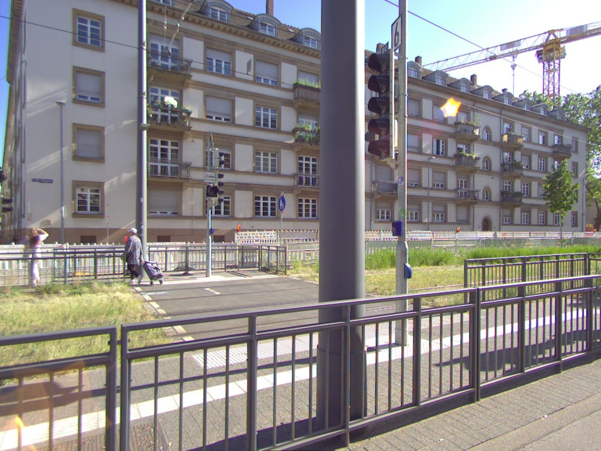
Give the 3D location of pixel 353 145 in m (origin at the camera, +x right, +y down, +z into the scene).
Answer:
(0.38, -0.55, 2.66)

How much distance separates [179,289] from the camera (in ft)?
30.2

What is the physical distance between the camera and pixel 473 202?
130ft

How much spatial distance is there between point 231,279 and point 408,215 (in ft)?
88.8

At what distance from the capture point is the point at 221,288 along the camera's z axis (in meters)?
9.45

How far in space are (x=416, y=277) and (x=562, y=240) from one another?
22.8 meters

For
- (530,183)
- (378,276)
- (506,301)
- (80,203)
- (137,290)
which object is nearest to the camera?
(506,301)

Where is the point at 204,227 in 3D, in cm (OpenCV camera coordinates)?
(-648, 13, 2478)

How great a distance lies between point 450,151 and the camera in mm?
37800

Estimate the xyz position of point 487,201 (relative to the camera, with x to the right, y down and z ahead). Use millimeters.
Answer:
(20476, -2527, 40847)

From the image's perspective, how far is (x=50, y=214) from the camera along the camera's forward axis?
67.1ft

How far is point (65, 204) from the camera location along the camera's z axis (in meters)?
20.8

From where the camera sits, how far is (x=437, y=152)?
37.1 meters

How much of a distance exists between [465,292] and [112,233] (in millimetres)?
20184

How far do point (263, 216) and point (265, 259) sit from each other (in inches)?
512

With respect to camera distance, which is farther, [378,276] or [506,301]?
[378,276]

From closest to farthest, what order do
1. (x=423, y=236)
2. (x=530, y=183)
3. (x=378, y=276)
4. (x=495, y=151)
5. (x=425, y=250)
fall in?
(x=378, y=276) → (x=425, y=250) → (x=423, y=236) → (x=495, y=151) → (x=530, y=183)

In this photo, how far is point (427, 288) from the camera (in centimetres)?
948

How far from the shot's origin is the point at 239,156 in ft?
85.8

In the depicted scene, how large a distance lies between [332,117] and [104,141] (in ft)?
75.1

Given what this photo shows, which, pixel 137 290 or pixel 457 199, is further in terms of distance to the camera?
pixel 457 199

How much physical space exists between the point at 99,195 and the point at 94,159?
2.07m

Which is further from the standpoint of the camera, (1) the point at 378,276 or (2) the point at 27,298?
(1) the point at 378,276
